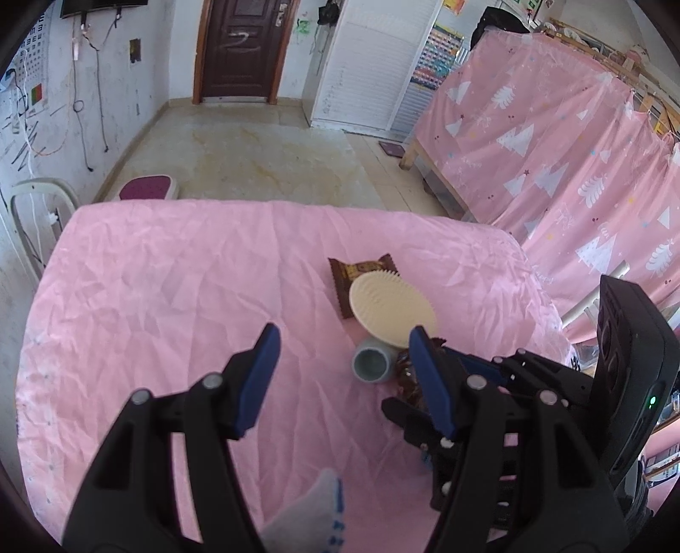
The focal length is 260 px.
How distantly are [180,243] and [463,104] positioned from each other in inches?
72.21

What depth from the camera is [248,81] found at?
2.001 meters

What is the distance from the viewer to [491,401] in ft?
0.208

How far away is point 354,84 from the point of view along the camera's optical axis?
1834 mm

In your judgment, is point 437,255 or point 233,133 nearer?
point 437,255

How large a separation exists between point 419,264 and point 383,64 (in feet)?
7.427

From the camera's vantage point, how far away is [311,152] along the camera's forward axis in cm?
179.5

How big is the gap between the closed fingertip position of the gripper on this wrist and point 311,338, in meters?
0.049

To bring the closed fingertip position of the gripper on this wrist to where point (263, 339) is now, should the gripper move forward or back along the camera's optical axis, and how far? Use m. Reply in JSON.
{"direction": "back", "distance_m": 0.030}

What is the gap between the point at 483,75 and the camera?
46.48 inches

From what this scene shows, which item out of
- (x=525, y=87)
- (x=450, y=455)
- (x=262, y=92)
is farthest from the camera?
(x=262, y=92)

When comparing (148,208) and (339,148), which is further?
(339,148)

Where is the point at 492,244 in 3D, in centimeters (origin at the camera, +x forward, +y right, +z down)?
(30.1, 19.4, -3.1)

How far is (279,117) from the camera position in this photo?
207.9 centimetres

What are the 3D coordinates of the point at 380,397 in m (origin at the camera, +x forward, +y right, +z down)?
(0.158, 0.025, 0.086)

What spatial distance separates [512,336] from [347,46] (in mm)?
2239

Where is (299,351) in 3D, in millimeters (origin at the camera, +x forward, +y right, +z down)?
(164, -29, 54)

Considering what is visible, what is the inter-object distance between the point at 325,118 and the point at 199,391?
2.430 metres

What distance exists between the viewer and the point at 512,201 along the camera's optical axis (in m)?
1.155

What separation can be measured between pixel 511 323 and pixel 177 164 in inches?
72.21

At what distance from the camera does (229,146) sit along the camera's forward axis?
1598 mm

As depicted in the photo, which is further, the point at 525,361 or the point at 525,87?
the point at 525,87

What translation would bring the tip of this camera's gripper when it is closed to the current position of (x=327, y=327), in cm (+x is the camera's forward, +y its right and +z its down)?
(5.0, -1.1, 0.6)

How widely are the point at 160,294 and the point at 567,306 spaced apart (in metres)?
1.415

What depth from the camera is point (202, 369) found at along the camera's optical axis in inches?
5.35

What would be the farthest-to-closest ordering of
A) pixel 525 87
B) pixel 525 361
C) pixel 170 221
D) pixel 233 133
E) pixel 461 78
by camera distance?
1. pixel 233 133
2. pixel 461 78
3. pixel 525 87
4. pixel 170 221
5. pixel 525 361

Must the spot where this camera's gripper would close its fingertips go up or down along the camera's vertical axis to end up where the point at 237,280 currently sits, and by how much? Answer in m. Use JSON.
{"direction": "up", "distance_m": 0.026}
